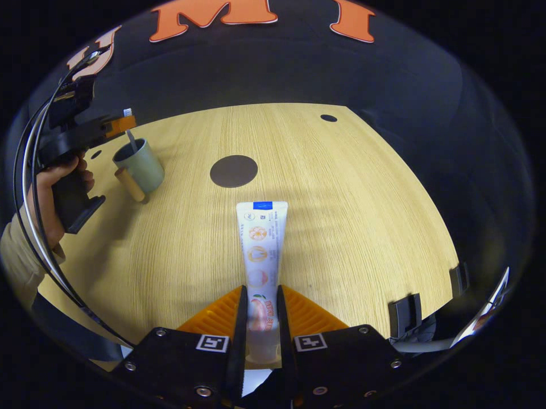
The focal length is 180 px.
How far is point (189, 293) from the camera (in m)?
0.210
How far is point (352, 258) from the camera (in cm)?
23.0
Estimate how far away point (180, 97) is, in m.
0.481
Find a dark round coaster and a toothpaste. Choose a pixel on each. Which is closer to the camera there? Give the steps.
Dark round coaster: pixel (233, 171), depth ≈ 34.2 cm
Toothpaste: pixel (261, 250), depth ≈ 12.2 cm
Depths: 12.2 < 34.2
Closer to the camera: toothpaste
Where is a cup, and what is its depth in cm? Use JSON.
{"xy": [140, 162], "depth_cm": 26.9}
